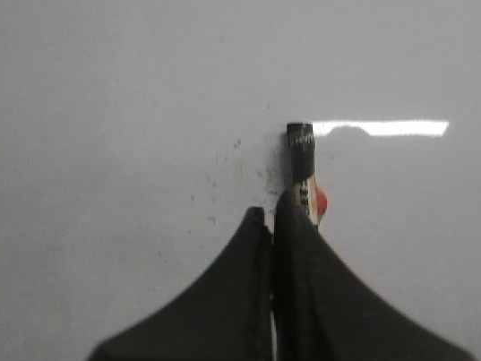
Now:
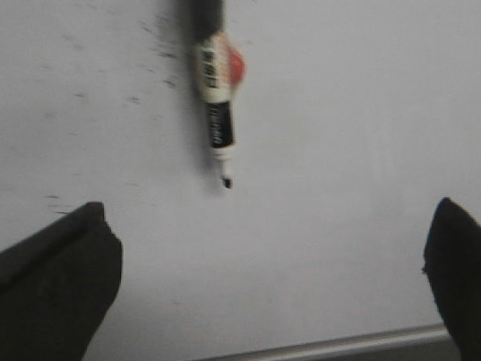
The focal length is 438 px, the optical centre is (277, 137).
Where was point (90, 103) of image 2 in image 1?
[216, 225]
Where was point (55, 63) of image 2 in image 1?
[198, 196]
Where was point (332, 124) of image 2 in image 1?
[393, 251]
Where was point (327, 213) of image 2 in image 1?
hidden
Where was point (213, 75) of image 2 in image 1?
[307, 205]
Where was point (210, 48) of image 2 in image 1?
[305, 187]
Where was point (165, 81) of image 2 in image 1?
[270, 210]
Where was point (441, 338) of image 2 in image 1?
out of view
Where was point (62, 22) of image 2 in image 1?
[207, 169]
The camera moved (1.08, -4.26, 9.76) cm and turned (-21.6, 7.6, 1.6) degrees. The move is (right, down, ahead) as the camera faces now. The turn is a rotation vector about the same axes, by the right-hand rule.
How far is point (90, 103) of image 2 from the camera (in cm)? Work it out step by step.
Match in image 1: (216, 225)
Lens distortion: small
Corrected for the turn = (216, 225) rotated by (21.6, -7.6, -1.6) degrees = (155, 60)
Disparity in x = 155 - 90 = 65 px
Pixels from centre = 155 - 277 = -122 px
Depth = (focal length · move right - pixels from centre · move ahead) / disparity = (438 · 1.08 - (-122) · 9.76) / 65 = (473.04 - (-1190.72)) / 65 = 1663.76 / 65 = 25.6 cm
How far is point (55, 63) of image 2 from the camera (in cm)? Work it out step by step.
Match in image 1: (198, 196)
Lens distortion: small
Corrected for the turn = (198, 196) rotated by (21.6, -7.6, -1.6) degrees = (133, 31)
Disparity in x = 133 - 55 = 78 px
Pixels from centre = 133 - 277 = -144 px
Depth = (focal length · move right - pixels from centre · move ahead) / disparity = (438 · 1.08 - (-144) · 9.76) / 78 = (473.04 - (-1405.44)) / 78 = 1878.48 / 78 = 24.1 cm
